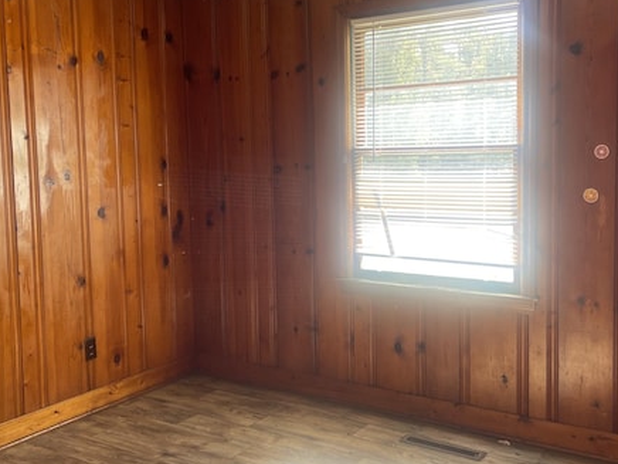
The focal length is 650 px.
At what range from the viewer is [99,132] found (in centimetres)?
383

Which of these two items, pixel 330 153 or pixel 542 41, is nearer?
pixel 542 41

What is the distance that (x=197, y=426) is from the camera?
143 inches

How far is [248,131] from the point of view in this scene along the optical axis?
4.11 meters

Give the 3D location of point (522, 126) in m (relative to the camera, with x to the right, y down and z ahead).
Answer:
(1.05, -0.51, 3.14)

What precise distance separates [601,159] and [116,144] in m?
2.69

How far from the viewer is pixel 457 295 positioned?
3.41 meters

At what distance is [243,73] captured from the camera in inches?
161

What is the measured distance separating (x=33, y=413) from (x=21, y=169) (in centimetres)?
129

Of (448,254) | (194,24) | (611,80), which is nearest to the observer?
(611,80)

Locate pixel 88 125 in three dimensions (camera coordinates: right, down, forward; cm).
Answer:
(-126, -61, 377)

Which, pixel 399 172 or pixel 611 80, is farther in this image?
pixel 399 172

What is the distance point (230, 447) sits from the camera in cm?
335

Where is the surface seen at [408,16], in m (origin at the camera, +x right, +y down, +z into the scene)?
(0.53, -1.15, 3.42)

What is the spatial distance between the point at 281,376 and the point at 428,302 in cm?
115

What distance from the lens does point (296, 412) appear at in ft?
12.4

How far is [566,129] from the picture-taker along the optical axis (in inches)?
120

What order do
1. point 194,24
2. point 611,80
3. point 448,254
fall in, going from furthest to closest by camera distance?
point 194,24 → point 448,254 → point 611,80

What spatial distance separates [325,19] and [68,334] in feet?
7.54

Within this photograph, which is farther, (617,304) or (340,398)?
(340,398)

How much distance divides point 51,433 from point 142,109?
6.33 ft

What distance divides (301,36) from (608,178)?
1.90m

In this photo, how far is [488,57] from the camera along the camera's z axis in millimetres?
3201
